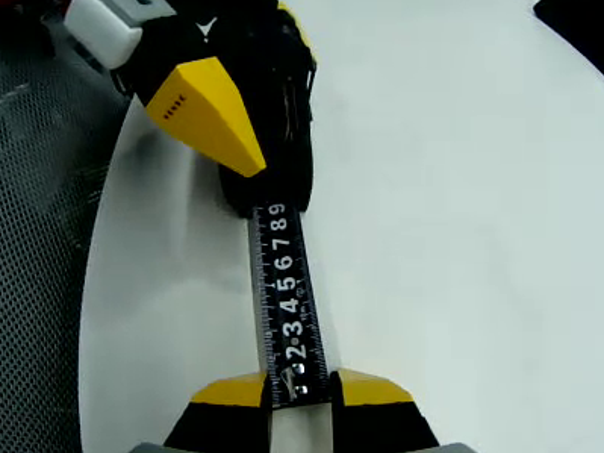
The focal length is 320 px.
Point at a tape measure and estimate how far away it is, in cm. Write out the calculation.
Position in the image: (288, 328)
Edges: (256, 310), (314, 300)
Size in the image = √((314 − 256)² + (310 − 300)²) = 59 px
Actual size ≈ 2.5 cm
Depth = focal length × actual size / size in the image = 320 × 2.5 / 59 = 13.6 cm
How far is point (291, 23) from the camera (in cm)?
12.3
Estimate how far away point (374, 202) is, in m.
0.168
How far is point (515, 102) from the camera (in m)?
0.208
